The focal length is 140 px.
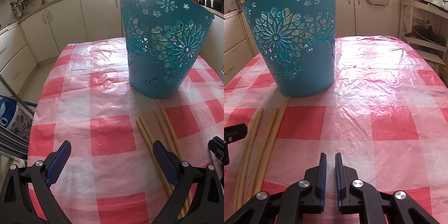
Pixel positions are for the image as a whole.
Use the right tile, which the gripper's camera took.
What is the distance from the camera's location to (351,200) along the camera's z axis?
0.066 metres

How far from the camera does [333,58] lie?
7.58 inches

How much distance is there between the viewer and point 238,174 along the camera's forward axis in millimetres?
115

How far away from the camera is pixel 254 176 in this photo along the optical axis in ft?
0.377

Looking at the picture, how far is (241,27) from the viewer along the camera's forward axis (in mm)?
953

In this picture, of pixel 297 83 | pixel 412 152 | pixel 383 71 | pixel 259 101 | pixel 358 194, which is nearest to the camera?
pixel 358 194

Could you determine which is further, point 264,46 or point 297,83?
point 297,83

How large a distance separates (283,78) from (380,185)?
17.5 centimetres

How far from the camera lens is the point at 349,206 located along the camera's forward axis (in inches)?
2.40

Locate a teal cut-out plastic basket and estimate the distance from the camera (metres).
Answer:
[297, 49], 0.143 metres

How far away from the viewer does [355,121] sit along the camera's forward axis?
16.1cm

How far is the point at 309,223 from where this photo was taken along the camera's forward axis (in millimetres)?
84

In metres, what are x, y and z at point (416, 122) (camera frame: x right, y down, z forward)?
(0.103, 0.011, 0.151)

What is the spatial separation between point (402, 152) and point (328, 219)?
97 mm

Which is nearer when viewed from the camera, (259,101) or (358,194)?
(358,194)

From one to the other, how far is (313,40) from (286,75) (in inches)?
2.39

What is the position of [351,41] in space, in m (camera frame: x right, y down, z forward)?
(0.045, -0.208, 0.361)

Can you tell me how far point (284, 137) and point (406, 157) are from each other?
0.453ft
